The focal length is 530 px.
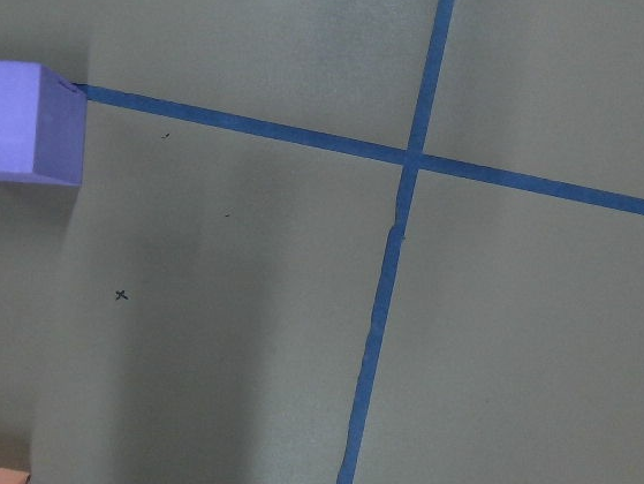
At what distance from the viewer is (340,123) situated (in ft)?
1.128

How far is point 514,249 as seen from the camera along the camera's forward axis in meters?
0.346

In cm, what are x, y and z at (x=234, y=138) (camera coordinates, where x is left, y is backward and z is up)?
(5.6, -34.2, 6.6)

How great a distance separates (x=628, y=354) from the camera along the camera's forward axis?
347 mm

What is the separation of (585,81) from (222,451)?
0.334 meters

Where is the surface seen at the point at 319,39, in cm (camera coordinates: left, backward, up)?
(0.2, -34.4, 13.0)

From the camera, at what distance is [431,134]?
1.132 feet

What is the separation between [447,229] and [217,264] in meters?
0.150

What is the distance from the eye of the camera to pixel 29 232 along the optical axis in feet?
1.111

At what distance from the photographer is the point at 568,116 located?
34.7 centimetres

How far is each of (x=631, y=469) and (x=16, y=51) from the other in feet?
1.577

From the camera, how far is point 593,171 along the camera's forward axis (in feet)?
1.139

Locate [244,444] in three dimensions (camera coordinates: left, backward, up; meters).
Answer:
(0.050, -0.341, -0.130)

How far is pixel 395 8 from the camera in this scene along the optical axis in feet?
1.131

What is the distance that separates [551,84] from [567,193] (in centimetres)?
7.1

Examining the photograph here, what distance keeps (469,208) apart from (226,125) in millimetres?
165

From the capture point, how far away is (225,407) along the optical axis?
1.119 feet

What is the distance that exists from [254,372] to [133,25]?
0.237m
